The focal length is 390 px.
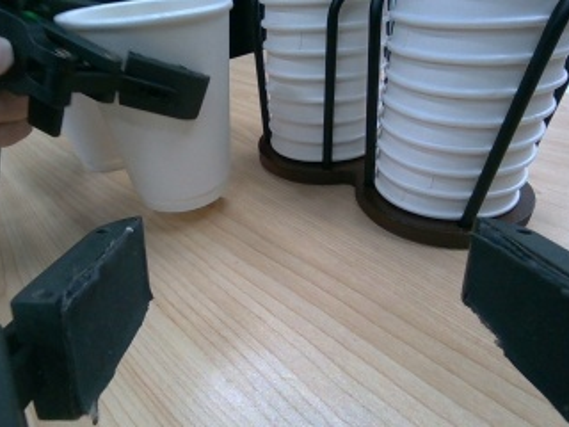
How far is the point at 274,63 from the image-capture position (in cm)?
26.3

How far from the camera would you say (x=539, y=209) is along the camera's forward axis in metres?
0.247

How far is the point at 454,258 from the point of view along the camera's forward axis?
0.701 feet

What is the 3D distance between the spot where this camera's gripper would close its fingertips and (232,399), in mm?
85

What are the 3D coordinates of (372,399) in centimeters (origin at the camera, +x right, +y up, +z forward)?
(3.4, -7.3, 15.3)

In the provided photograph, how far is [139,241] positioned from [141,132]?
13.5cm

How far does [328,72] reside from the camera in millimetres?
238

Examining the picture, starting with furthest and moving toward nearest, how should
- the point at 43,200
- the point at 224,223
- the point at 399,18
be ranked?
the point at 43,200, the point at 224,223, the point at 399,18

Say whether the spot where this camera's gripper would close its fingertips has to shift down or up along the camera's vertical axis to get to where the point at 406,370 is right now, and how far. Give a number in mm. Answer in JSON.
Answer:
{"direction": "down", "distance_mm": 59}

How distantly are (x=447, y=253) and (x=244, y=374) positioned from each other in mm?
129

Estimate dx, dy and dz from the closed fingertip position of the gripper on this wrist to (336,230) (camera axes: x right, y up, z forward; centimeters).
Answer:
(2.7, -0.4, 12.8)

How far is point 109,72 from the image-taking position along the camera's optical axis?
6.32 inches

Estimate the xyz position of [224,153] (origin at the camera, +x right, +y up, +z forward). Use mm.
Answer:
(-37, 37, 237)

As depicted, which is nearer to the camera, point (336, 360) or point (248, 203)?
point (336, 360)

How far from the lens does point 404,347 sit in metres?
0.171

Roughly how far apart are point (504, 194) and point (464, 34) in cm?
9.0

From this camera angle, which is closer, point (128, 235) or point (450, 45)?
point (128, 235)

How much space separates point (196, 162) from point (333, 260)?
96 mm

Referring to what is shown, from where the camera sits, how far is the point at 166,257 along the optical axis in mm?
228

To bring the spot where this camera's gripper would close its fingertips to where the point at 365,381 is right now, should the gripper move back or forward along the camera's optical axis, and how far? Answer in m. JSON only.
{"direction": "forward", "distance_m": 0.046}

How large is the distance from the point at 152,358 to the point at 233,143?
0.222 m

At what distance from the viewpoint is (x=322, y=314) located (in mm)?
188

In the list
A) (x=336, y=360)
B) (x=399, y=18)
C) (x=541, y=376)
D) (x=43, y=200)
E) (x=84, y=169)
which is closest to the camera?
(x=541, y=376)

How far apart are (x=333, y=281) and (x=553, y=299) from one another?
140mm

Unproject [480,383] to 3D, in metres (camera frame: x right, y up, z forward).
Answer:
(0.078, -0.068, 0.156)

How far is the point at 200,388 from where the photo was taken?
15.9 cm

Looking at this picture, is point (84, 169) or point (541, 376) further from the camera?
point (84, 169)
